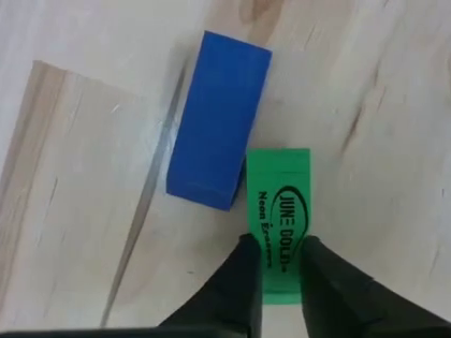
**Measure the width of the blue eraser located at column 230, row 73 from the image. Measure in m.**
0.019

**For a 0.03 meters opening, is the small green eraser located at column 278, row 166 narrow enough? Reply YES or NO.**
YES.

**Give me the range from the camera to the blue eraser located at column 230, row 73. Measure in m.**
0.095

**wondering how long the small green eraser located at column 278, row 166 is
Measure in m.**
0.045

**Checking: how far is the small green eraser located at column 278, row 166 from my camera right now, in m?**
0.098

